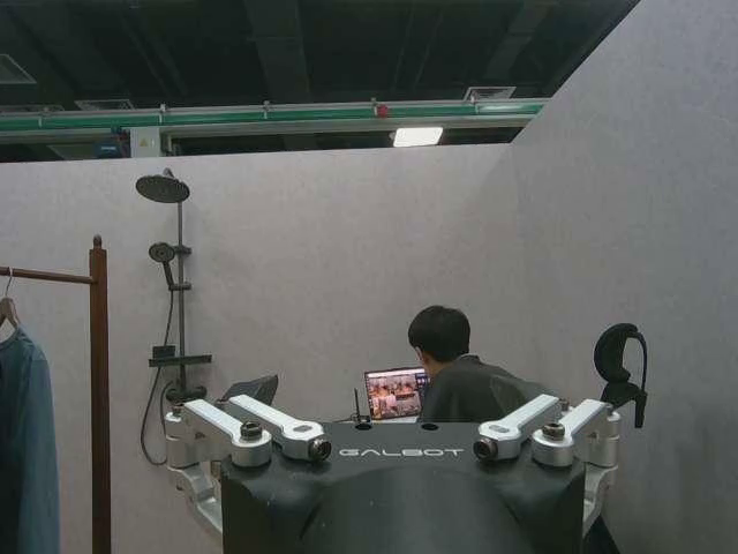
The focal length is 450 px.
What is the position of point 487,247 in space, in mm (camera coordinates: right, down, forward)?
(672, -179, 2479)

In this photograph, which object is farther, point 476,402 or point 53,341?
point 53,341

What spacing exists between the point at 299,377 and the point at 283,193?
0.981m

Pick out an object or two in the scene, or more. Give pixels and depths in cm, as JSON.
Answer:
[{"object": "garment", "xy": [24, 449], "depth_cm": 98.6}]

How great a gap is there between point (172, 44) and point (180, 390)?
352.5 cm

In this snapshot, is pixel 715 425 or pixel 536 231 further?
pixel 536 231

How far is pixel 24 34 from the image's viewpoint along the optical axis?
365.2cm

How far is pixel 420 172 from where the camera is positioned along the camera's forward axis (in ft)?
8.232

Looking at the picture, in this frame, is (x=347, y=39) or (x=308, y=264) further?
(x=347, y=39)

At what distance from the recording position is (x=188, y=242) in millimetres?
2360

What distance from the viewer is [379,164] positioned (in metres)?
2.498

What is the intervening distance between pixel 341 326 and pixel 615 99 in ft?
5.086

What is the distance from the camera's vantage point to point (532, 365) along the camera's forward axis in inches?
94.94

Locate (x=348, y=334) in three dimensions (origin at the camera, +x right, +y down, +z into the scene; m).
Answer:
(-0.082, 0.281, 2.357)

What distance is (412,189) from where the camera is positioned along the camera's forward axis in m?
2.492

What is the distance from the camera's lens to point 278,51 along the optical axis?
3.857 metres

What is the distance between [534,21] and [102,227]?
3.802m

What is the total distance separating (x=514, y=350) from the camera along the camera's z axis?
241.5 cm
